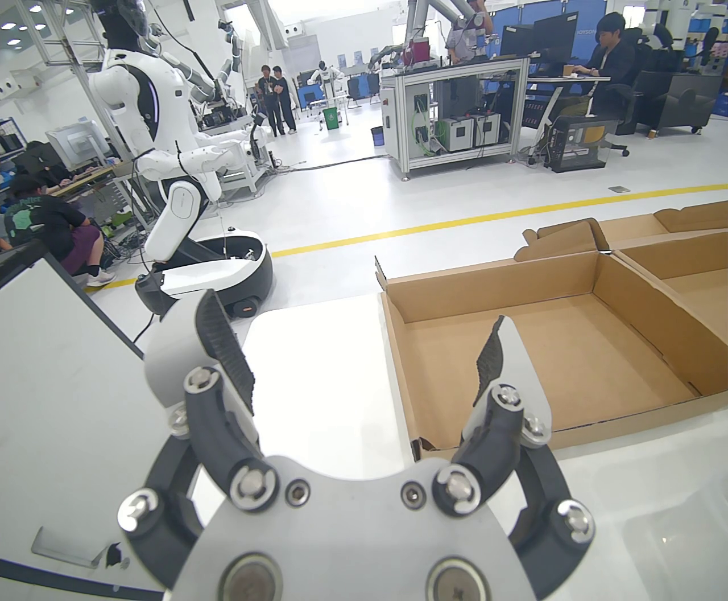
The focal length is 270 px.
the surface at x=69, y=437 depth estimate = 0.38 metres
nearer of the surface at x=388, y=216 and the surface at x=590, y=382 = The surface at x=590, y=382
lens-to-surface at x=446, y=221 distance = 2.09 metres
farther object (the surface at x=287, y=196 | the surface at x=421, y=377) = The surface at x=287, y=196
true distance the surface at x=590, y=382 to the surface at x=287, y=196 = 3.33 metres
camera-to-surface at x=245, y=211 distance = 3.02 metres
